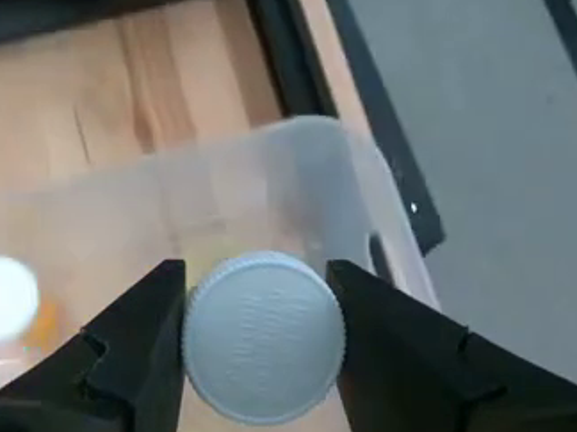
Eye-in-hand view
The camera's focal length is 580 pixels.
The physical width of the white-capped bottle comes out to twenty-five millimetres.
